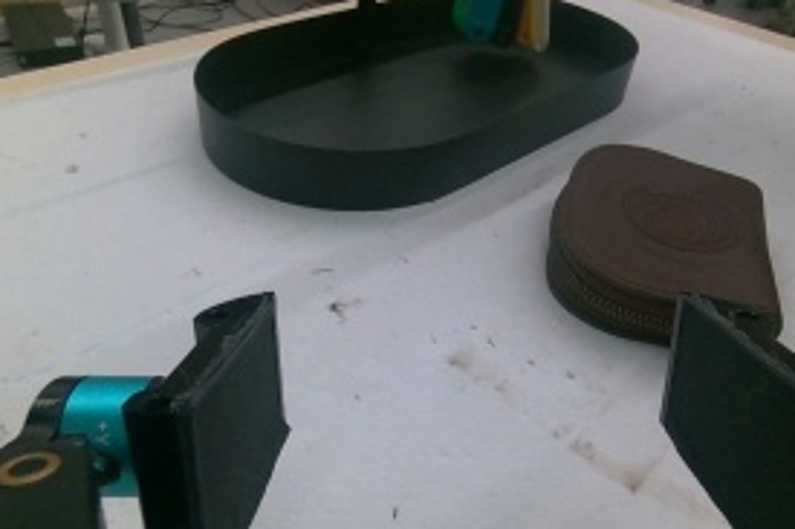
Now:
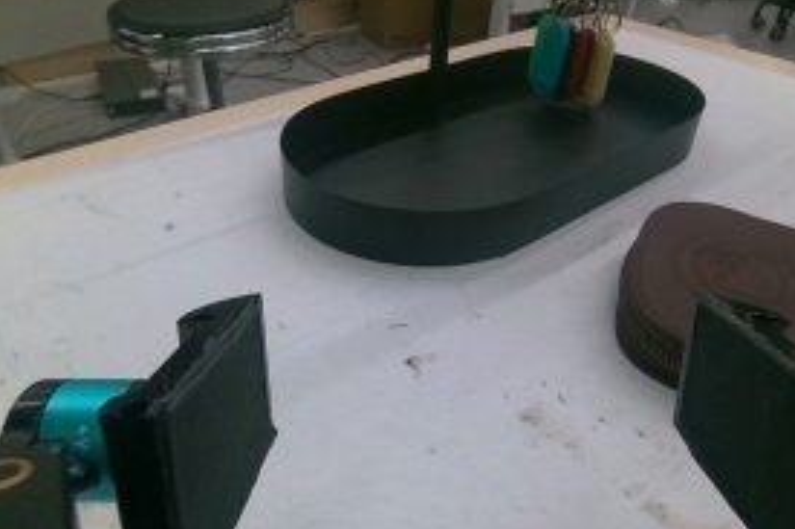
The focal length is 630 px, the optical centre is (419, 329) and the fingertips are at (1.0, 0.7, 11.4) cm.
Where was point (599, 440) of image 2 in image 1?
[528, 383]
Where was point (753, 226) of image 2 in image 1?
[681, 170]
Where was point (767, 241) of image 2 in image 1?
[696, 184]
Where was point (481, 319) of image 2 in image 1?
[409, 264]
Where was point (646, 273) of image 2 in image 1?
[577, 216]
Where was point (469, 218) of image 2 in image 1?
[398, 158]
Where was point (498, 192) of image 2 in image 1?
[432, 133]
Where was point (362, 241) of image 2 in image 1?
[286, 184]
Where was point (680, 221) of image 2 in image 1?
[611, 163]
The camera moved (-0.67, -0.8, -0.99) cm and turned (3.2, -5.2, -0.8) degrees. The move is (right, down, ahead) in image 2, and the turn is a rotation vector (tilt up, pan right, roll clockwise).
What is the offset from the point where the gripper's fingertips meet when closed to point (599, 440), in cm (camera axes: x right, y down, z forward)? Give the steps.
Same point in image 1: (528, 383)
Lens distortion: small
Corrected for the turn = (528, 383) rotated by (-3.2, 5.2, 0.8) degrees = (588, 422)
Disparity in y = 422 - 440 = -18 px
Pixels from centre = 422 - 329 = 93 px
Depth = (focal length * move down - pixels from centre * move ahead) / disparity = (630 * (-0.8) - 93 * (-0.99)) / (-18) = (-504 - (-92.07)) / (-18) = -411.93 / (-18) = 22.9 cm
Right of the camera = (x - centre x) * depth / focal length = (599 - 419) * 22.9 / 630 = 6.5 cm
Down from the camera = (y - centre y) * depth / focal length = (440 - 329) * 22.9 / 630 = 4.0 cm
Offset = (right, down, depth) - fingertips = (6.5, 4.0, 22.9) - (1.0, 0.7, 11.4) = (5.5, 3.3, 11.5) cm
Between the fingers? no
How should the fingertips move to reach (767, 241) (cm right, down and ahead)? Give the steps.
Same point in image 1: (696, 184)
Lens distortion: small
Corrected for the turn = (696, 184) rotated by (-3.2, 5.2, 0.8) degrees = (765, 219)
Disparity in y = 219 - 241 = -22 px
Pixels from centre = 219 - 329 = -110 px
Depth = (focal length * move down - pixels from centre * move ahead) / disparity = (630 * (-0.8) - (-110) * (-0.99)) / (-22) = (-504 - 108.9) / (-22) = -612.9 / (-22) = 27.9 cm
Right of the camera = (x - centre x) * depth / focal length = (767 - 419) * 27.9 / 630 = 15.4 cm
Down from the camera = (y - centre y) * depth / focal length = (241 - 329) * 27.9 / 630 = -3.9 cm
Offset = (right, down, depth) - fingertips = (15.4, -3.9, 27.9) - (1.0, 0.7, 11.4) = (14.4, -4.6, 16.5) cm
Between the fingers? no
